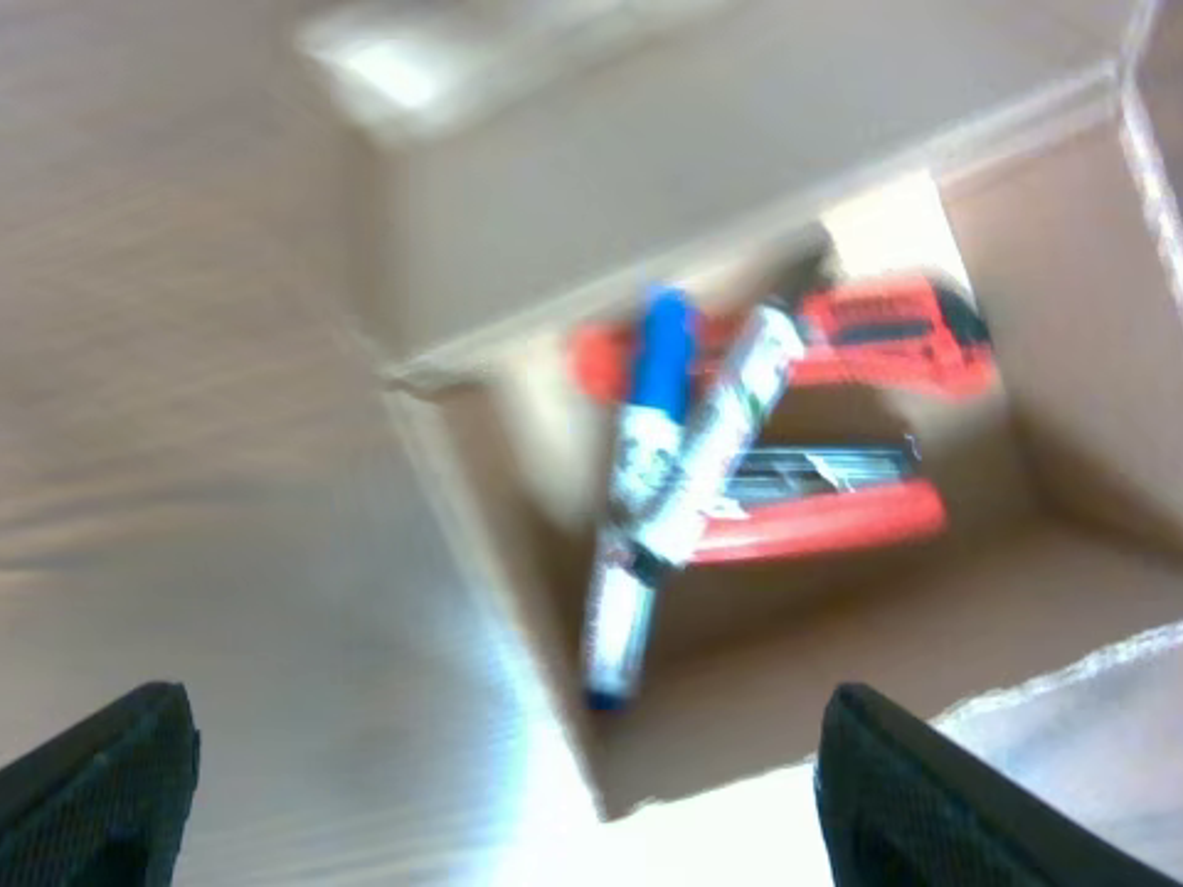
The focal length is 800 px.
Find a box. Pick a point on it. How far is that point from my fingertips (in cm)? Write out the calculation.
Where the fingertips would meet: pixel (486, 726), depth ≈ 9.5 cm
Box: pixel (1097, 479), depth ≈ 26.1 cm
Forward = object depth − fingertip depth = 26.1 − 9.5 = 16.6 cm
Right of the fingertips ≈ 20.0 cm
Down from the fingertips ≈ -2.2 cm
Straight-line distance = √(forward² + right² + down²) = √(16.6² + 20.0² + (-2.2)²) = 26.1 cm
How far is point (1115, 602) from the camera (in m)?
0.234
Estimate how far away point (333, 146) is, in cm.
31.9
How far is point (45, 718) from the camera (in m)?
0.363
